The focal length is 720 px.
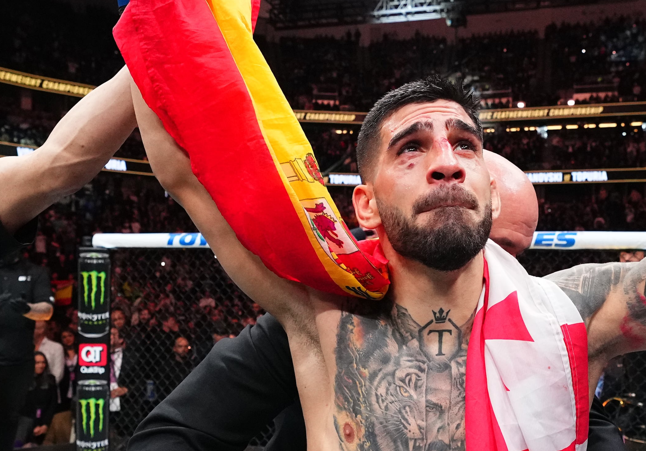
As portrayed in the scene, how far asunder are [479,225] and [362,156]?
32 cm

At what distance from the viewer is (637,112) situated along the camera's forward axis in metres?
16.8

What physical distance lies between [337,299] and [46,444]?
6098 mm

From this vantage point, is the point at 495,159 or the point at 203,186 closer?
the point at 203,186

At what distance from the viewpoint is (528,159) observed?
734 inches

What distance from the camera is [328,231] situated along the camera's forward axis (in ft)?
3.64

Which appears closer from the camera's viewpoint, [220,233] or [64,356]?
[220,233]

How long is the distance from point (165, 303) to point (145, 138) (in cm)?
925

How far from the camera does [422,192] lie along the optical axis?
46.4 inches

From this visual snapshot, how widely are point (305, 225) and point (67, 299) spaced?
13015 mm

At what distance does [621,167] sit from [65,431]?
14.8m

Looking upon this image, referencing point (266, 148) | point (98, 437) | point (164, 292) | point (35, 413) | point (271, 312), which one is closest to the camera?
point (266, 148)

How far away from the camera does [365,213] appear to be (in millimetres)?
1327

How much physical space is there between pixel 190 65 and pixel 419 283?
49 cm

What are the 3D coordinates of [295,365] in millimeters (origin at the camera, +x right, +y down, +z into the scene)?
(-43, 240, 1234)

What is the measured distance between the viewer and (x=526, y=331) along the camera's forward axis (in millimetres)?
1124

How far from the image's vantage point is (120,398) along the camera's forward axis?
7.34 meters

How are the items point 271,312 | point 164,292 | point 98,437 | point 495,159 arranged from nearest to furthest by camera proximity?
point 271,312
point 495,159
point 98,437
point 164,292

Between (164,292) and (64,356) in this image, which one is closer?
(64,356)

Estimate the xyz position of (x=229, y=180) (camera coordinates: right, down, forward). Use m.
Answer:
(-0.13, -0.06, 1.08)

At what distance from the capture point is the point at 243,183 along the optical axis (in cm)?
107

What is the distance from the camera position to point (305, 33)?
21559 millimetres

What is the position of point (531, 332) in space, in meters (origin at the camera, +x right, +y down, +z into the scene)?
(0.34, 0.17, 1.12)
